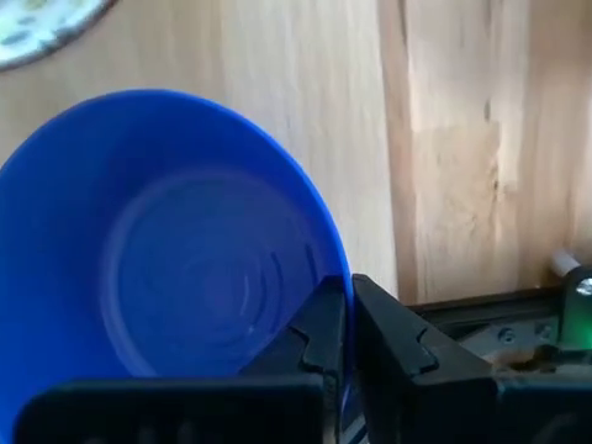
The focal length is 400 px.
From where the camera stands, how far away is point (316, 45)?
13.7 centimetres

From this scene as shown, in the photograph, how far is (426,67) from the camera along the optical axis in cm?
18.1

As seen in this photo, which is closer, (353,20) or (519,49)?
(353,20)

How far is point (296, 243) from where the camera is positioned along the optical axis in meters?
0.13

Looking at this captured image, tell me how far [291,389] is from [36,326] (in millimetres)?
130

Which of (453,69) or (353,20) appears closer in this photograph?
(353,20)

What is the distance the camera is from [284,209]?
133 mm

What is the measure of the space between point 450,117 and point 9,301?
0.19 metres

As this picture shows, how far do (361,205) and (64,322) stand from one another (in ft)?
0.38

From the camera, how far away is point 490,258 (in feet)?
0.71

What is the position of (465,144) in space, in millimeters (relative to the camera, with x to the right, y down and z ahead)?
(84, -38, 194)

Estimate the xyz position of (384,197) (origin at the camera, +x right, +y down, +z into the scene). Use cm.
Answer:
(3.6, -1.0, 15.9)

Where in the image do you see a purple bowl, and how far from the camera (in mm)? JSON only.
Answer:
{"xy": [156, 271], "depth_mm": 148}

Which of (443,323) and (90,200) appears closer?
(90,200)

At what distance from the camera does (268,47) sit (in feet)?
0.45

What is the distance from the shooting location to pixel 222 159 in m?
0.13

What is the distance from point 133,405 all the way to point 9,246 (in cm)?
11.5

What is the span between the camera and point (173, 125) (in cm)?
11.7
